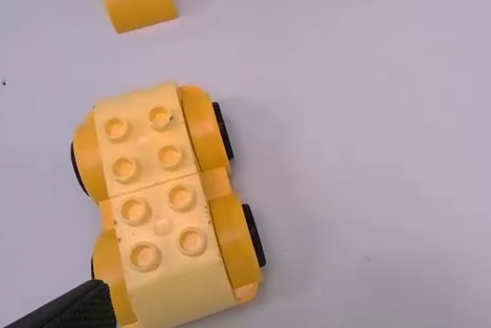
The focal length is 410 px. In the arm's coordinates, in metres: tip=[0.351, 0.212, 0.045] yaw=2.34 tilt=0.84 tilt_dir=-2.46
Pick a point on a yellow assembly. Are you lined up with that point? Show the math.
Yellow assembly: pixel (180, 258)
Spot straight below the gripper: (289, 308)
Offset right in the picture: about -0.039 m
Offset up in the picture: about 0.016 m
Picture right, in the arm's axes = (cos(yaw), sin(yaw)) = (cos(2.34), sin(2.34)) = (-0.696, 0.718)
Picture up, in the arm's axes = (-sin(yaw), cos(yaw)) = (-0.718, -0.696)
Move = offset right * picture right + offset up * picture up = -0.039 * (-0.696, 0.718) + 0.016 * (-0.718, -0.696) = (0.016, -0.039) m
Target = tip + move = (0.351, 0.212) + (0.016, -0.039) = (0.367, 0.173) m
Distance to move = sqrt(0.016^2 + (-0.039)^2) = 0.042 m
Lined up (within 0.02 m)? 0.042 >= 0.02, so no
